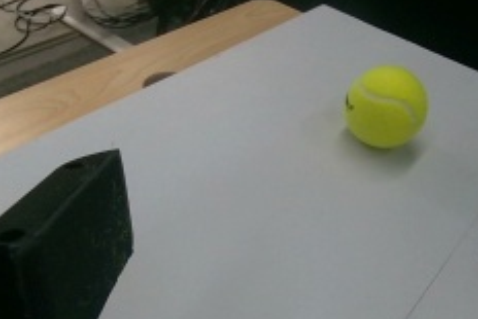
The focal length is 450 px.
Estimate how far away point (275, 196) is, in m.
0.33
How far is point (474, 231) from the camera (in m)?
0.33
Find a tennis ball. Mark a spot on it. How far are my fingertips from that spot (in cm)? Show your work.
Where the fingertips would meet: pixel (299, 194), depth ≈ 10.8 cm
Tennis ball: pixel (388, 97), depth ≈ 33.7 cm
Ahead = object depth - fingertip depth = 33.7 - 10.8 = 22.9 cm
Right of the fingertips ≈ 7.7 cm
Down from the fingertips ≈ -8.3 cm
Straight-line distance = √(ahead² + right² + down²) = √(22.9² + 7.7² + (-8.3)²) = 25.5 cm
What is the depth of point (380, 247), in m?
0.31
